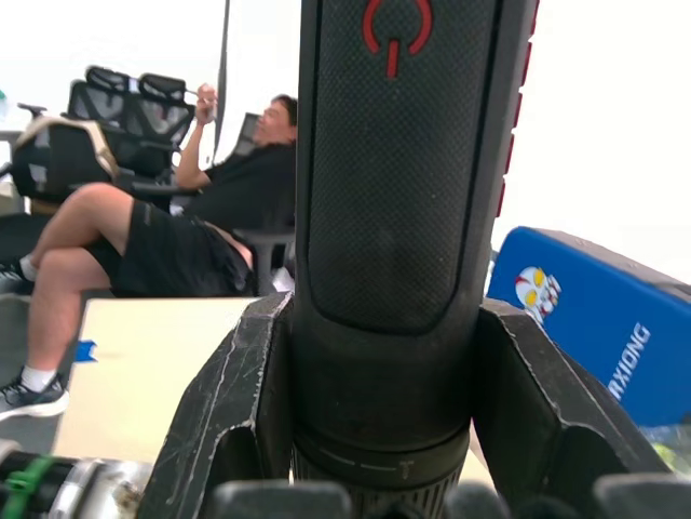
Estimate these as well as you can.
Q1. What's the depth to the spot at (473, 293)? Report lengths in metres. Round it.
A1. About 0.07 m from the camera.

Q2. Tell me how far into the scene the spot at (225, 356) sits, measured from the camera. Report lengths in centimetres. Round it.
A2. The camera is 7 cm from the spot at (225, 356).

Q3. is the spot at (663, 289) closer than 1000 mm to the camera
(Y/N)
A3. Y

